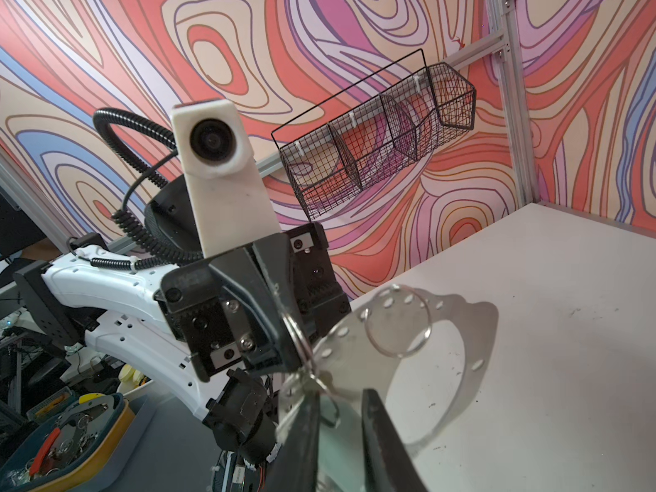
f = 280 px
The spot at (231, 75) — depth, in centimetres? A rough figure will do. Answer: 57 cm
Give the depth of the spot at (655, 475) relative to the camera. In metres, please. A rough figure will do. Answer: 0.26 m
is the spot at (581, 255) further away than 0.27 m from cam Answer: yes
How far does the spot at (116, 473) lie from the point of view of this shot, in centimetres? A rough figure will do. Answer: 58 cm
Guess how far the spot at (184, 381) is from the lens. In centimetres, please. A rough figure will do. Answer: 39 cm
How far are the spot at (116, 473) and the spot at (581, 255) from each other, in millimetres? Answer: 1001 mm
